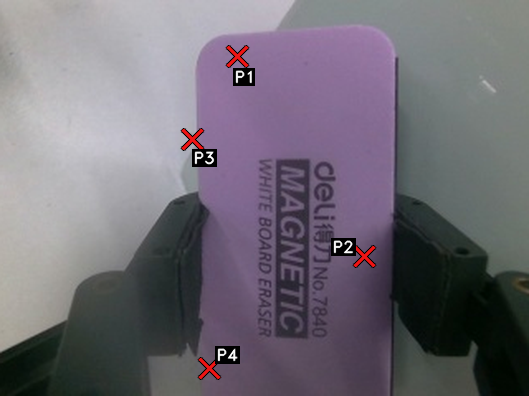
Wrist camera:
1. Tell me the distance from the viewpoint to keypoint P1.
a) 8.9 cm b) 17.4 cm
a
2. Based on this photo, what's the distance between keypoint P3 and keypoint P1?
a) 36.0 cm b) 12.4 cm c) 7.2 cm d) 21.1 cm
b
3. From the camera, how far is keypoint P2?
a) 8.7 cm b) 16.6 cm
a
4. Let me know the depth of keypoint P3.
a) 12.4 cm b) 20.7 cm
b
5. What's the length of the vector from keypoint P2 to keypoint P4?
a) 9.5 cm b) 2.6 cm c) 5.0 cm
c
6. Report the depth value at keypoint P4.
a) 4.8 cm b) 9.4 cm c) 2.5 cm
b
